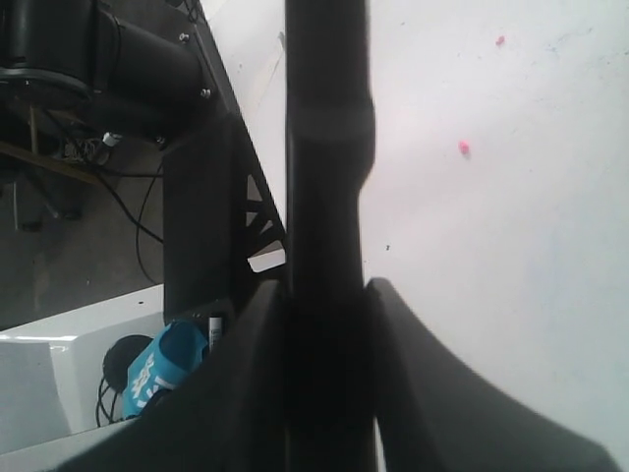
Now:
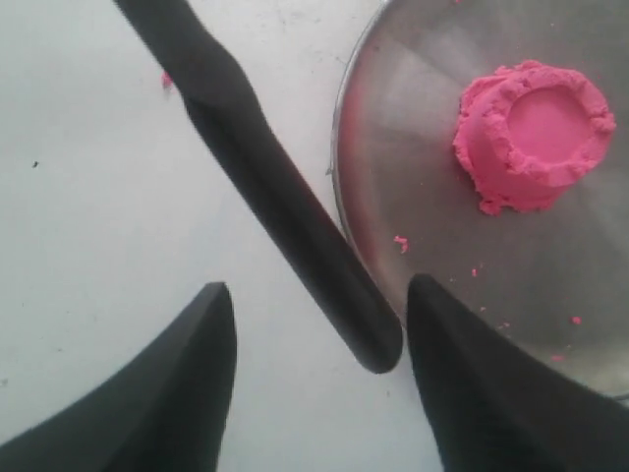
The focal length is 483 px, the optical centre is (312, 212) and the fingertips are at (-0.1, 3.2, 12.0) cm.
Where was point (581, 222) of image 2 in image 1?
out of view
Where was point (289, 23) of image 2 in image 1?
[559, 47]
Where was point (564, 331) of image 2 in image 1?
out of view
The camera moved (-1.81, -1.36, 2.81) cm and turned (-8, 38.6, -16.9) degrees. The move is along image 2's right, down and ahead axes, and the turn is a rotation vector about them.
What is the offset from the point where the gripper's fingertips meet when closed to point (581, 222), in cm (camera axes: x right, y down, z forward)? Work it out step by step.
Match in image 1: out of view, so can't triangulate
Depth by eye ≈ 26.7 cm
Right of the camera ≈ 14.7 cm
Down from the camera ≈ 0.6 cm
From the fingertips = (right, down, depth) - fingertips = (14.7, 0.6, 26.7) - (-0.1, 3.2, 12.0) = (14.8, -2.6, 14.7) cm
Is that point where the fingertips would close? no
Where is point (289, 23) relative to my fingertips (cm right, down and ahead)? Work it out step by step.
Match in image 1: (559, 47)
Lens distortion: small, but the shift is too small to rely on once the turn is undone
Depth by eye ≈ 27.5 cm
Right of the camera = (x - centre x) × depth / focal length = (289 - 312) × 27.5 / 483 = -1.3 cm
Down from the camera = (y - centre y) × depth / focal length = (23 - 212) × 27.5 / 483 = -10.8 cm
From the fingertips = (right, down, depth) - fingertips = (-1.3, -10.8, 27.5) - (-0.1, 3.2, 12.0) = (-1.2, -14.0, 15.5) cm
Is that point where the fingertips would close? no
